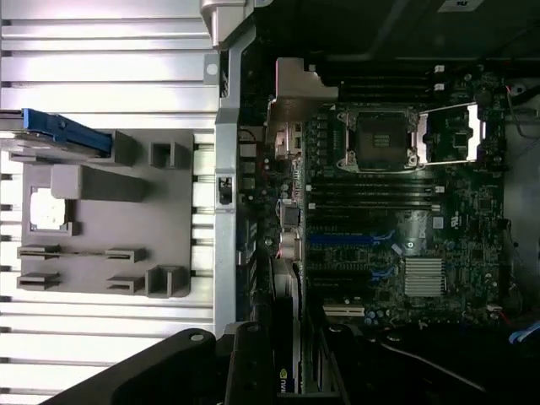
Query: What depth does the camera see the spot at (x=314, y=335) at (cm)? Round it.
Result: about 12 cm
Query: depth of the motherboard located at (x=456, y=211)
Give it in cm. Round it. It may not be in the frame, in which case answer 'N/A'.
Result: about 39 cm
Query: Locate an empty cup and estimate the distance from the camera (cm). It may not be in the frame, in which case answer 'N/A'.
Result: N/A
